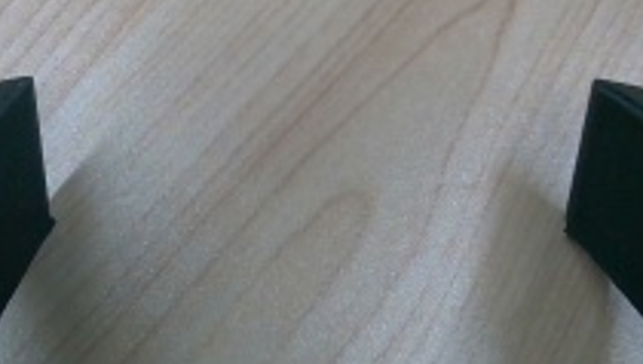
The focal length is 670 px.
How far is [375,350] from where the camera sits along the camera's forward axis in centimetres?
10.0

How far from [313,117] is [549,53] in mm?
44

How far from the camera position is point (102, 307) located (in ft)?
0.322

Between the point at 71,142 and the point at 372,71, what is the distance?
0.052 m

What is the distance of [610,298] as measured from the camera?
107 mm

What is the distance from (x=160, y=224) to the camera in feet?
0.338

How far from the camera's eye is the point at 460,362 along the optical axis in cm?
10.1

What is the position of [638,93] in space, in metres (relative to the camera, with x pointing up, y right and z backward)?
(0.011, 0.039, -0.085)

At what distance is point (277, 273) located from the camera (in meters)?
0.102

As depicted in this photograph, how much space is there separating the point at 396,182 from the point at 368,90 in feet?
0.055

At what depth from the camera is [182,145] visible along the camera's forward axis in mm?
108

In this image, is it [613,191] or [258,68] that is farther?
[258,68]

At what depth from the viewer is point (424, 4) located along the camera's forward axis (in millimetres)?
122

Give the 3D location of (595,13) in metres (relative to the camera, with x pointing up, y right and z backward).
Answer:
(0.031, 0.050, -0.124)

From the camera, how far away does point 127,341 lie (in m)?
0.097

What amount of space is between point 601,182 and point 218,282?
0.179 feet

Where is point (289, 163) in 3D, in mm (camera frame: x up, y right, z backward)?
(3, -5, -109)

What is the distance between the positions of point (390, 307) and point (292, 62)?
4.4 centimetres

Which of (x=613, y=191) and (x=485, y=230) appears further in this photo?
(x=485, y=230)

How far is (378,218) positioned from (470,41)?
0.124 feet

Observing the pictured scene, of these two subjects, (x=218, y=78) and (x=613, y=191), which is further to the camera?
(x=218, y=78)
